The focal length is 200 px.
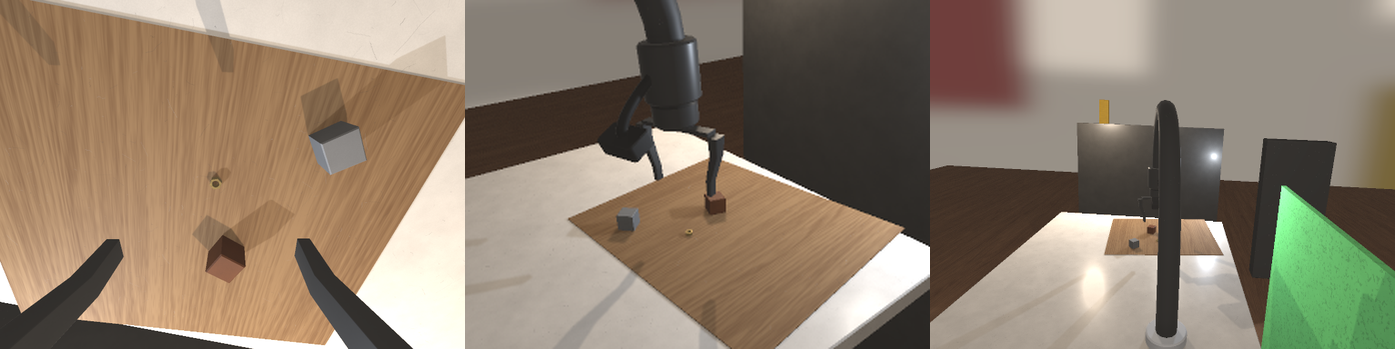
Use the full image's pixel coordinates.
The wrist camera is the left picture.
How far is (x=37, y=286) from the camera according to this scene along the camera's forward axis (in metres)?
0.24

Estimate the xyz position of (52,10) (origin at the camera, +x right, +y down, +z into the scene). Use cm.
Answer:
(-11.8, -10.7, 13.2)

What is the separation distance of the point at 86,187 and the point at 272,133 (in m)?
0.17

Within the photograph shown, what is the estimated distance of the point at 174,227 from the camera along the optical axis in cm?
20.3

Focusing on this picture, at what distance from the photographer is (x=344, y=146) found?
0.14 m

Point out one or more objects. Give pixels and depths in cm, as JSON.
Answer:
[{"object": "nut", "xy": [214, 185], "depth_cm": 18.1}, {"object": "cube", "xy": [225, 259], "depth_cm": 18.3}]

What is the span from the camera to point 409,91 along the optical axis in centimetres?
15.1

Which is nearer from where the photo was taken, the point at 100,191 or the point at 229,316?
the point at 100,191

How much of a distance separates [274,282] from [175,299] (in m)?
0.12

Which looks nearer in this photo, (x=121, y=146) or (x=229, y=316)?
(x=121, y=146)

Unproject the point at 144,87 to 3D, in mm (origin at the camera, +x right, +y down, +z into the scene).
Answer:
(-66, -65, 150)

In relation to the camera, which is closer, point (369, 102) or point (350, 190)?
point (369, 102)

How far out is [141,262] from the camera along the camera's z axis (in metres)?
0.22

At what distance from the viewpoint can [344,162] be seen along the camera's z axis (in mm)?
145

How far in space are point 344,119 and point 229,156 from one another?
0.10m

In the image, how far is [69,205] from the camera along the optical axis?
0.632ft

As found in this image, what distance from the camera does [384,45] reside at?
0.14 meters

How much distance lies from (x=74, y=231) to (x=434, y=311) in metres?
0.44
